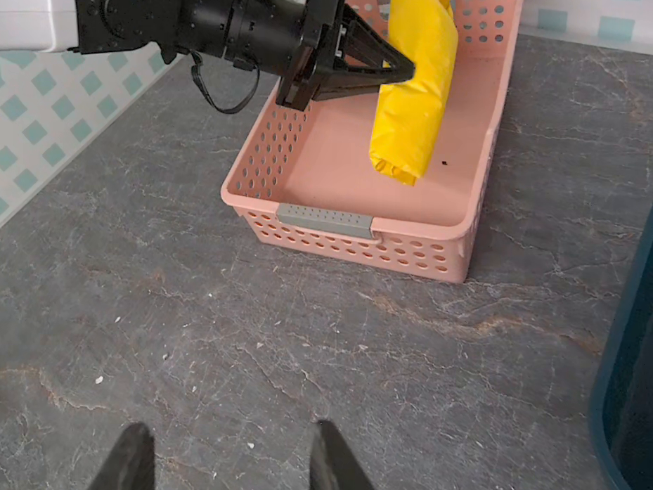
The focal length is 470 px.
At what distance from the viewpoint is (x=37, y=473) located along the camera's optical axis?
0.41 meters

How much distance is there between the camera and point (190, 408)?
40.9 cm

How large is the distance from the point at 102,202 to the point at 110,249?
0.286ft

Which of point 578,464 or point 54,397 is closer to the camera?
point 578,464

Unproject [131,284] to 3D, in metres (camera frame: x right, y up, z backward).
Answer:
(-0.217, -0.041, -0.498)

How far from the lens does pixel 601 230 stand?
0.41 m

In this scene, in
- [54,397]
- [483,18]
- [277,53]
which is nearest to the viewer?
[277,53]

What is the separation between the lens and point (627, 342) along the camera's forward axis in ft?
1.05

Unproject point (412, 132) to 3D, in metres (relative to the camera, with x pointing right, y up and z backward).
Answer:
(0.065, 0.086, -0.390)

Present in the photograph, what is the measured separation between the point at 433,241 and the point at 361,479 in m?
0.28

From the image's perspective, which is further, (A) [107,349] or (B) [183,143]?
(B) [183,143]

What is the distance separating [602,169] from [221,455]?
0.38m

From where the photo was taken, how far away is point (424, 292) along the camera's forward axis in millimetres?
418

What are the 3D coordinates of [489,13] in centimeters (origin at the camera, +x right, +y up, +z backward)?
(16.1, 22.4, -50.3)

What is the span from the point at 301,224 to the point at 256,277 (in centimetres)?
9.9

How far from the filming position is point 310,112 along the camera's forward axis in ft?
1.77

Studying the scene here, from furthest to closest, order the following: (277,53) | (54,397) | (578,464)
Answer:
(54,397)
(277,53)
(578,464)

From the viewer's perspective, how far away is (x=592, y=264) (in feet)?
1.32

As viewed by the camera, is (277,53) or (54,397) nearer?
(277,53)

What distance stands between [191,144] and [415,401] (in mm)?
403

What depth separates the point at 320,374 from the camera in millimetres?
401

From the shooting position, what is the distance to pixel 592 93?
1.592ft

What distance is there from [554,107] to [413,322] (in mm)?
245
